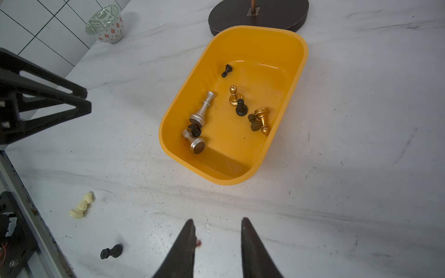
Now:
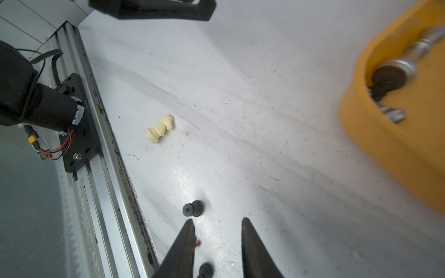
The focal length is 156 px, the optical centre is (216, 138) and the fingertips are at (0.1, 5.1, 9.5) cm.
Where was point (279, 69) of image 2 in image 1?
[153, 133]
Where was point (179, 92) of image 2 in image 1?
[95, 172]
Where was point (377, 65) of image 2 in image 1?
[189, 117]
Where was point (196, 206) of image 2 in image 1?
[113, 248]
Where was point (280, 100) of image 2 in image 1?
[156, 152]
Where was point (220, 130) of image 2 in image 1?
[125, 187]
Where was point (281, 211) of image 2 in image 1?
[167, 222]
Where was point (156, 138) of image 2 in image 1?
[81, 214]
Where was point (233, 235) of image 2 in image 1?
[144, 255]
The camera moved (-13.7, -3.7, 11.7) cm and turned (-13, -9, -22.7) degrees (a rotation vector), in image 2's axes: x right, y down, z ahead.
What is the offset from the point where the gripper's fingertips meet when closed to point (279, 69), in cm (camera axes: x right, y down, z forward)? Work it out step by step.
Same point in image 1: (153, 133)
Lens distortion: small
With the camera's turn undone = (153, 133) rotated by (13, 9, 22.7) degrees = (191, 79)
Parallax in x = 191 − 279 = -88 px
Pixels from centre = 191 − 216 = -25 px
Depth = (focal length × move right − pixels from centre × move ahead) ÷ parallax = (156 × (-13.7) − (-25) × 11.7) ÷ (-88) = (-2137.2 − (-292.5)) ÷ (-88) = -1844.7 ÷ (-88) = 21.0 cm
Right of the camera ≈ 8.6 cm
Down from the camera ≈ -8.7 cm
Offset = (right, down, depth) − fingertips = (8.6, -8.7, 21.0) − (0.1, 5.1, 9.5) = (8.5, -13.8, 11.5) cm
Between the fingers? no
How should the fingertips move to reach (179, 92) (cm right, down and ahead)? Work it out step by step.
Same point in image 1: (95, 172)
Lens distortion: small
With the camera's turn undone = (95, 172) rotated by (13, 9, 22.7) degrees = (132, 95)
Parallax in x = 132 − 179 = -47 px
Pixels from centre = 132 − 216 = -84 px
Depth = (focal length × move right − pixels from centre × move ahead) ÷ parallax = (156 × (-13.7) − (-84) × 11.7) ÷ (-47) = (-2137.2 − (-982.8)) ÷ (-47) = -1154.4 ÷ (-47) = 24.6 cm
Right of the camera ≈ -5.8 cm
Down from the camera ≈ -6.8 cm
Offset = (right, down, depth) − fingertips = (-5.8, -6.8, 24.6) − (0.1, 5.1, 9.5) = (-5.9, -11.9, 15.1) cm
Between the fingers? no
